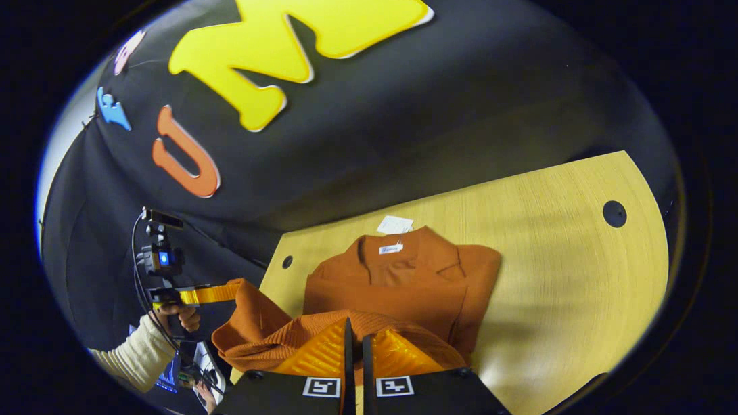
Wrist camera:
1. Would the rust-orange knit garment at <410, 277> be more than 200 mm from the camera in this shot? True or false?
true
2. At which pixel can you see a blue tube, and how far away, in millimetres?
I can't answer that: there isn't a blue tube in the photo.
